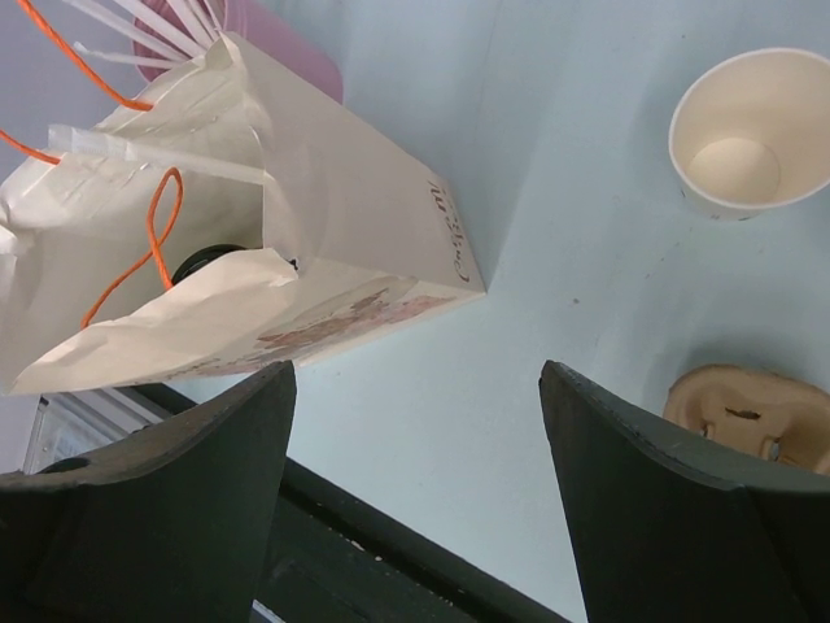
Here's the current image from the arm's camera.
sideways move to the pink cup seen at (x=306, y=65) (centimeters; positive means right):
-10.3
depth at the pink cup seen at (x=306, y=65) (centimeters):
46.1
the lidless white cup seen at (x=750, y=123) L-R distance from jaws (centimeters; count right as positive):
22.3
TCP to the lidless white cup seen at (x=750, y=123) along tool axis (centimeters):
23.1
